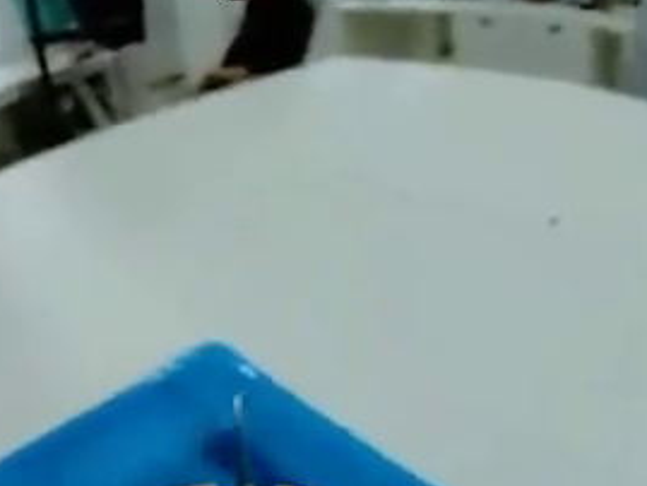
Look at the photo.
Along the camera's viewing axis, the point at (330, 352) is 29.0 cm out.
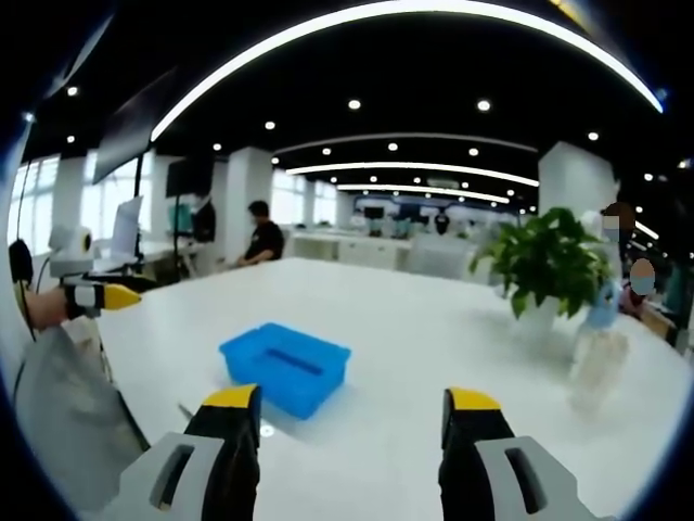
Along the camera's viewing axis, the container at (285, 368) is 34.4 cm out.
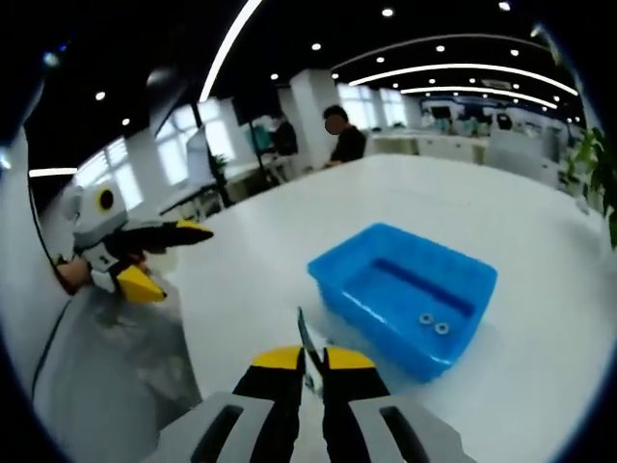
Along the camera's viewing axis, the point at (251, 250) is 39.4 cm out.
